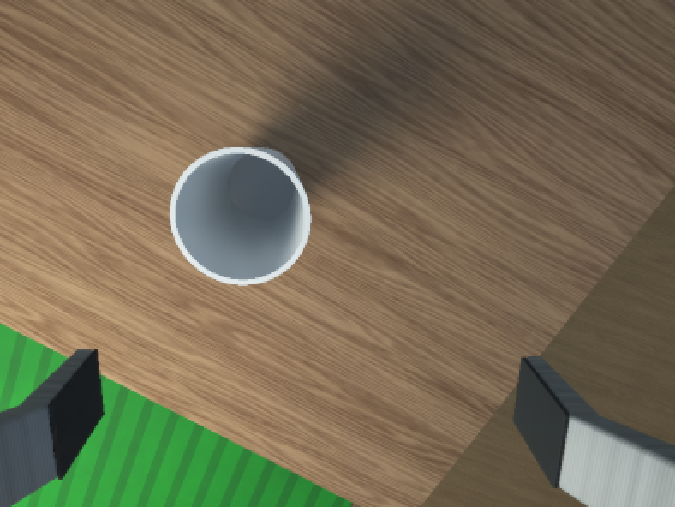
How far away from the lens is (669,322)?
4.354ft

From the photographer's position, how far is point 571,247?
40.1 cm

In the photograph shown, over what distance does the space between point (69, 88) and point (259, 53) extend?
0.435 ft

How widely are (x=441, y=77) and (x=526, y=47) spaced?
0.187 feet

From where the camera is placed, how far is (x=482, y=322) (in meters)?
0.417

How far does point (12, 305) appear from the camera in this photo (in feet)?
1.337

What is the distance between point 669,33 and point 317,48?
224mm

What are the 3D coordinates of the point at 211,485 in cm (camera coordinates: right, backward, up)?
(-10.6, -45.9, -19.5)

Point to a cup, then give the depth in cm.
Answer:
[240, 214], 37.9 cm

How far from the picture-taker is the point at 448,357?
1.396 feet

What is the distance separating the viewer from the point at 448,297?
411 millimetres

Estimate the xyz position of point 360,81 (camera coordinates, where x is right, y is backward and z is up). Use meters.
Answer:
(0.015, -0.363, 0.115)

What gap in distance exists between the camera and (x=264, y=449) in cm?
44.9

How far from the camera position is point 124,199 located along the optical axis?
1.260ft
